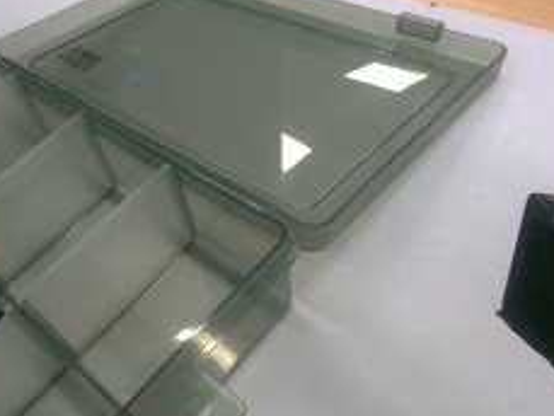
[request] Estimate depth: the spot at pixel (327, 281). (in centimetres)
[reply] I'd say 18.5 cm.
[request] The spot at pixel (388, 383) is how far from the camera (centimetres)?
[reply] I'd say 16.2 cm.
[request] From this vantage point, how far off is the spot at pixel (59, 39) (centimetres)?
[reply] The camera is 26.6 cm from the spot at pixel (59, 39).
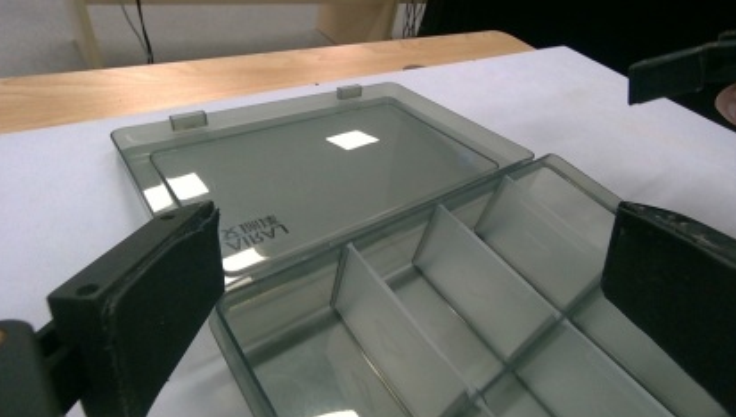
[request] Estimate depth: the spot at pixel (469, 129). (in centimetres)
[reply] I'd say 26.2 cm.
[request] The spot at pixel (15, 282) is how far from the camera (centimetres)?
[reply] I'd say 15.0 cm.
[request] From this vantage point, how far off is the spot at pixel (2, 239) (centimetres)?
[reply] The camera is 16.2 cm from the spot at pixel (2, 239).
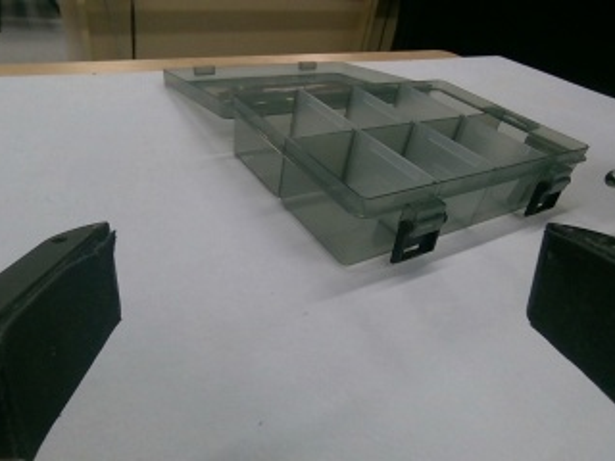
[request] Estimate depth: the spot at pixel (60, 25). (in centimetres)
[reply] I'd say 284.4 cm.
[request] The spot at pixel (75, 91) is how far from the camera (centimetres)?
[reply] I'd say 32.6 cm.
[request] From this vantage point, how far off is the spot at pixel (416, 398) (centimetres)?
[reply] The camera is 15.9 cm from the spot at pixel (416, 398).
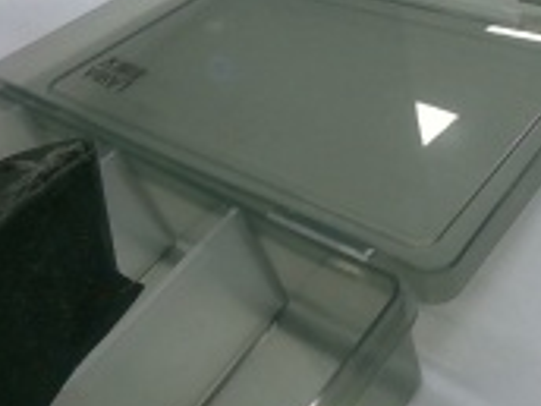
[request] Estimate depth: the spot at pixel (341, 322). (in centimetres)
[reply] I'd say 18.7 cm.
[request] The spot at pixel (473, 297) is how far from the camera (centimetres)?
[reply] I'd say 18.0 cm.
[request] From this vantage point, how far off is the spot at pixel (228, 243) (centimetres)?
[reply] The camera is 16.9 cm from the spot at pixel (228, 243).
